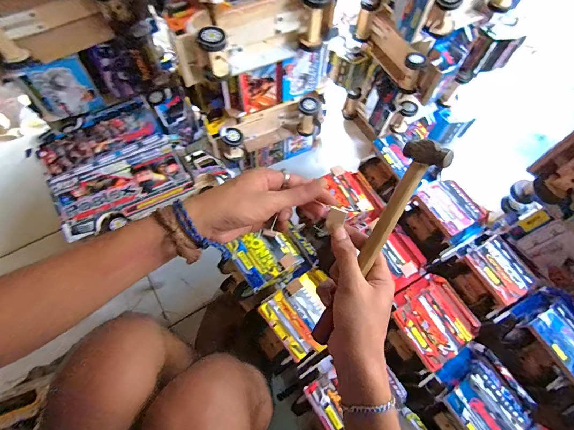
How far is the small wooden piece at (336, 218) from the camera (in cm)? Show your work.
Edge pixels: (341, 208), (329, 230)
True size across the line of sight: about 2.6 cm
Size in pixels = sqrt((341 - 329)^2 + (230 - 208)^2) = 25 px
Focal length: about 330 px
Depth = focal length * true size / size in pixels = 330 * 2.6 / 25 = 34.3 cm
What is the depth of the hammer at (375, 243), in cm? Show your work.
Edge pixels: (442, 146), (312, 335)
True size across the line of sight: about 23.8 cm
Size in pixels = sqrt((442 - 312)^2 + (335 - 146)^2) = 229 px
Depth = focal length * true size / size in pixels = 330 * 23.8 / 229 = 34.3 cm
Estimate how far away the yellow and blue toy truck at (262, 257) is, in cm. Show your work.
Edge pixels: (220, 262), (302, 235)
True size across the line of sight: about 16.1 cm
Size in pixels = sqrt((302 - 220)^2 + (262 - 235)^2) = 86 px
Depth = focal length * true size / size in pixels = 330 * 16.1 / 86 = 61.8 cm
